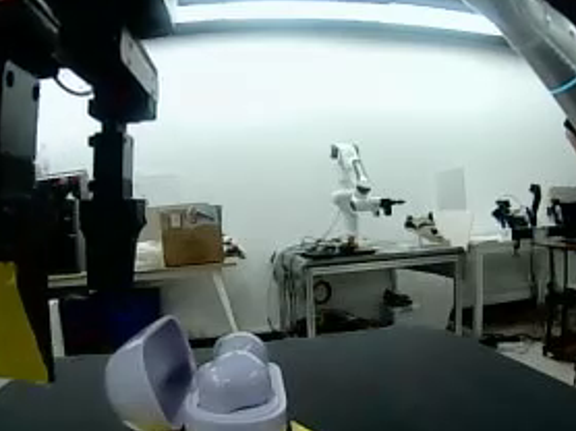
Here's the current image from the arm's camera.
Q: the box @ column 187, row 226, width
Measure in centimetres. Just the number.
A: 33.1
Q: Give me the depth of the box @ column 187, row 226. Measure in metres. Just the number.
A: 2.464
